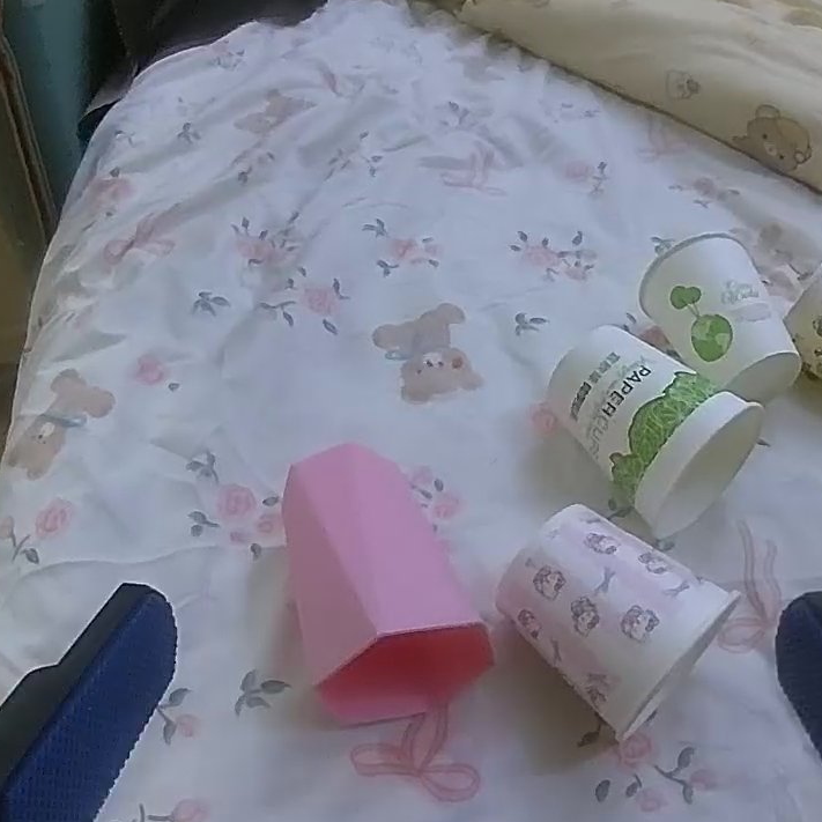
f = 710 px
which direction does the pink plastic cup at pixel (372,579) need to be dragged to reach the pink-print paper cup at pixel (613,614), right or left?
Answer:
Right.
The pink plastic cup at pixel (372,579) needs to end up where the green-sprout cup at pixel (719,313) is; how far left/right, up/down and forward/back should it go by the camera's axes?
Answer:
15.9 cm to the right, 10.2 cm up, 12.0 cm forward.
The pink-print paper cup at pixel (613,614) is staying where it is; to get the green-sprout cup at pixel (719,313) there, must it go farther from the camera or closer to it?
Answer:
Closer.
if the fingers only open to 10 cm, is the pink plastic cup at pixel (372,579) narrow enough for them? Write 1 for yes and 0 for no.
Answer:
1
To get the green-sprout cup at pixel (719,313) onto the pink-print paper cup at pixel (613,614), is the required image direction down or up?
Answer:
Down.
